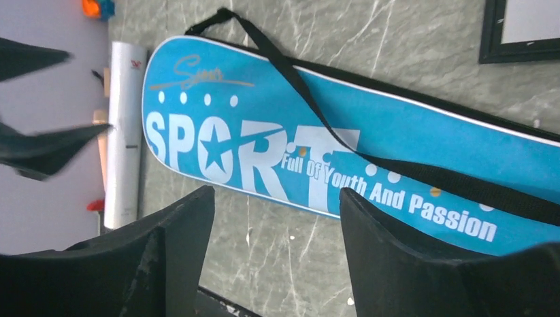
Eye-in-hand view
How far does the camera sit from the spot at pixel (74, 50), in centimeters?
74.3 centimetres.
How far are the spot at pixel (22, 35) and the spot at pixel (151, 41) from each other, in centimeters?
31.3 centimetres.
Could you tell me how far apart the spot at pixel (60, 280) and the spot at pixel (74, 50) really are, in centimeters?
89.2 centimetres.
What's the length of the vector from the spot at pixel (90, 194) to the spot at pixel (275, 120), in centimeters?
65.3 centimetres.
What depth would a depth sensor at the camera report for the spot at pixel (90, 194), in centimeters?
78.3 centimetres.
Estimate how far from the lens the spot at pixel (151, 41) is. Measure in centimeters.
61.9 centimetres.
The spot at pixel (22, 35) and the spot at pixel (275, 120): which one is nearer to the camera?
The spot at pixel (275, 120).
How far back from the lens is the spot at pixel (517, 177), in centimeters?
22.3 centimetres.
